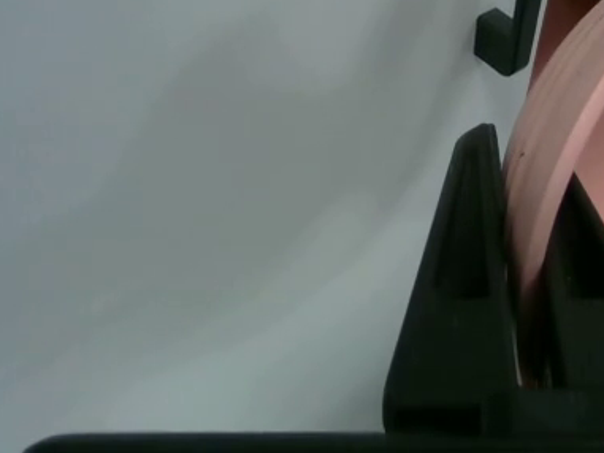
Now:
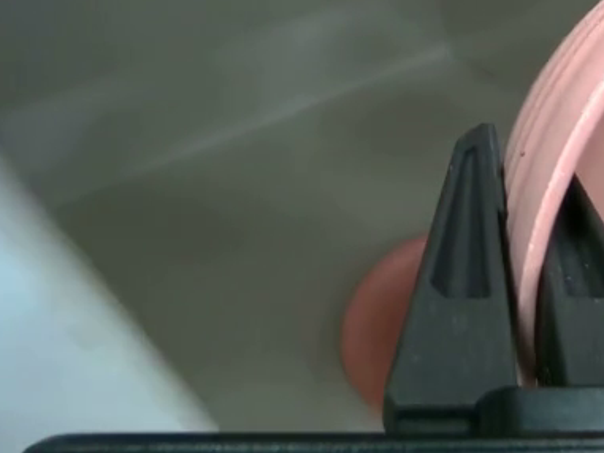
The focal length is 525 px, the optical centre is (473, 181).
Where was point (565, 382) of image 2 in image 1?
on the gripper
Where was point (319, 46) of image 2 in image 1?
out of view
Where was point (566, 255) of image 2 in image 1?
on the gripper
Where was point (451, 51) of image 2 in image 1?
out of view
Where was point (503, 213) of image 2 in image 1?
on the gripper
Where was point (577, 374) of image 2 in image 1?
on the gripper
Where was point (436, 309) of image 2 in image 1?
on the gripper
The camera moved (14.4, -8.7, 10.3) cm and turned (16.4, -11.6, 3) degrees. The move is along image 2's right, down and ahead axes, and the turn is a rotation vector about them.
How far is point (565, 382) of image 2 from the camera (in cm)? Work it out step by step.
In image 1: it moves with the camera, so can't triangulate
Depth by eye ≈ 6.5 cm
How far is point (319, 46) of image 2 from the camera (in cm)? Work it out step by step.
In image 1: out of view, so can't triangulate
Depth by eye ≈ 59.2 cm
